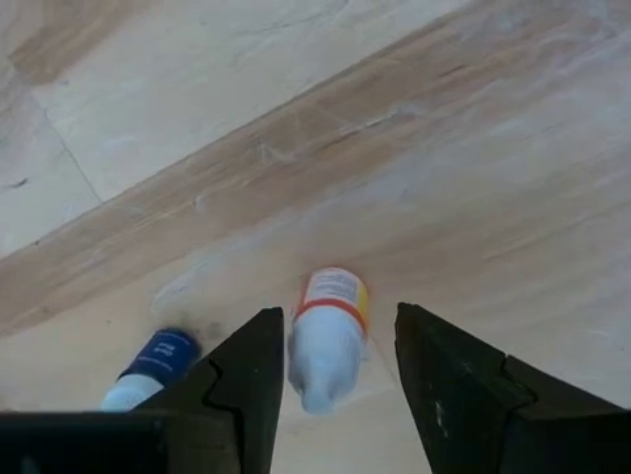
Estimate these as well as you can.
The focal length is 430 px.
lens-to-point at (329, 365) distance:
9 centimetres.
depth to the point at (480, 162):
11 centimetres.
Euclidean distance the point at (329, 365) to the point at (542, 329):
7 centimetres.
camera depth of the point at (542, 329):
12 centimetres.
point-to-point distance the point at (263, 286)–the point at (199, 228):
3 centimetres.
nearer to lens (the point at (83, 273) / the point at (571, 138)):
The point at (571, 138).
